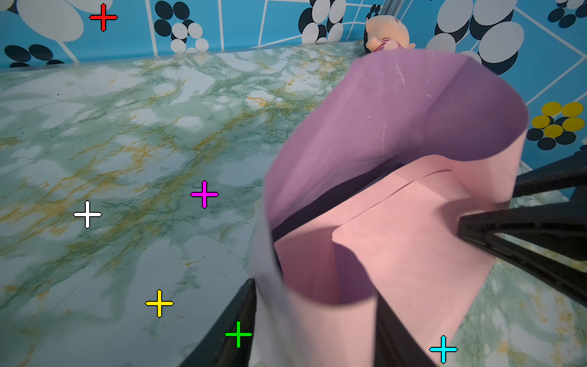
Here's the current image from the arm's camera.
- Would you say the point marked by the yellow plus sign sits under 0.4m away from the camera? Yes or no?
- Yes
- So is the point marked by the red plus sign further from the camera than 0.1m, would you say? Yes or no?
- Yes
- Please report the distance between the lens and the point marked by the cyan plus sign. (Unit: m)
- 0.104m
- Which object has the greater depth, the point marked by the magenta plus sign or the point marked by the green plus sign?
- The point marked by the magenta plus sign
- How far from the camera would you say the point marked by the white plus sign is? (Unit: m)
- 0.194m
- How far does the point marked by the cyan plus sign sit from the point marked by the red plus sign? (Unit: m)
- 0.505m
